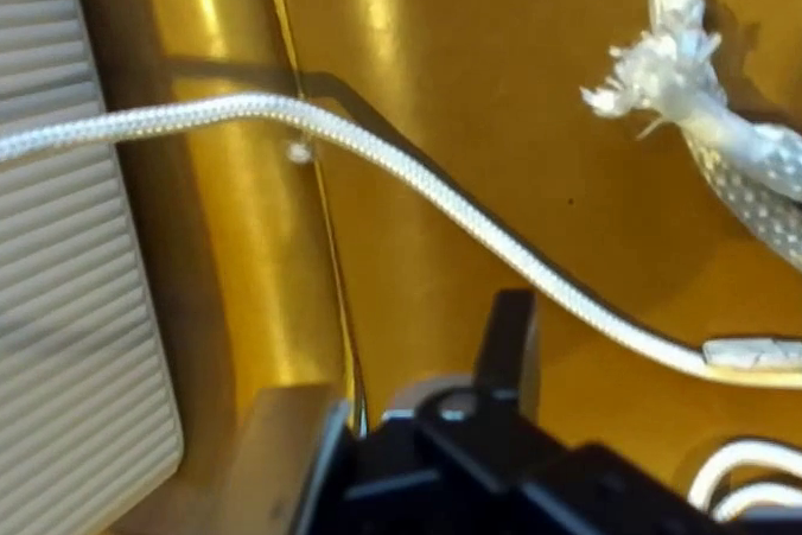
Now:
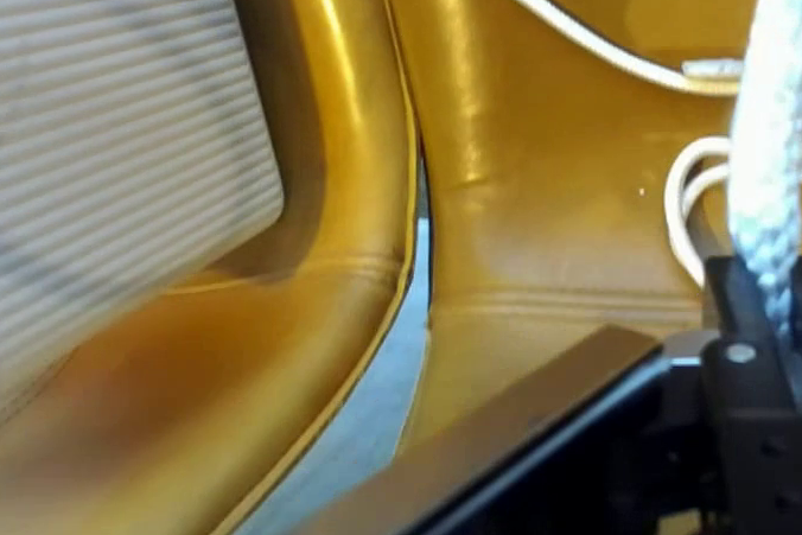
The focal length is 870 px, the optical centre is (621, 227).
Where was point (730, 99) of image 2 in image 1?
[768, 393]
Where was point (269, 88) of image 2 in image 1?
[173, 315]
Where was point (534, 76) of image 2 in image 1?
hidden
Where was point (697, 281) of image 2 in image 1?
out of view
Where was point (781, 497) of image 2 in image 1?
on the gripper
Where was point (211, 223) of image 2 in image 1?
[75, 513]
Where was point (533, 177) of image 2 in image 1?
hidden
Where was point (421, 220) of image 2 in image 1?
hidden
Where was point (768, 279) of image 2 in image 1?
out of view
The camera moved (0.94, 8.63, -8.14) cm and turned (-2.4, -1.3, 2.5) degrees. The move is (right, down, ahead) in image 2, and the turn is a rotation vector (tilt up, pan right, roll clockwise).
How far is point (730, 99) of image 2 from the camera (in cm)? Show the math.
In image 1: (768, 393)
Lens distortion: small
With the camera's turn undone = (768, 393) rotated by (2.4, 1.3, -2.5) degrees = (794, 349)
Disparity in y = 349 - 99 = 250 px
Pixels from centre = 349 - 227 = 122 px
Depth = (focal length * move down - pixels from centre * move ahead) / disparity = (870 * 8.63 - 122 * (-8.14)) / 250 = (7508.1 - (-993.08)) / 250 = 8501.18 / 250 = 34.0 cm
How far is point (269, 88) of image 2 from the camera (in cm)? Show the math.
In image 1: (173, 315)
Lens distortion: small
With the camera's turn undone = (173, 315) rotated by (2.4, 1.3, -2.5) degrees = (203, 296)
Disparity in y = 296 - 88 = 208 px
Pixels from centre = 296 - 227 = 69 px
Depth = (focal length * move down - pixels from centre * move ahead) / disparity = (870 * 8.63 - 69 * (-8.14)) / 208 = (7508.1 - (-561.66)) / 208 = 8069.76 / 208 = 38.8 cm
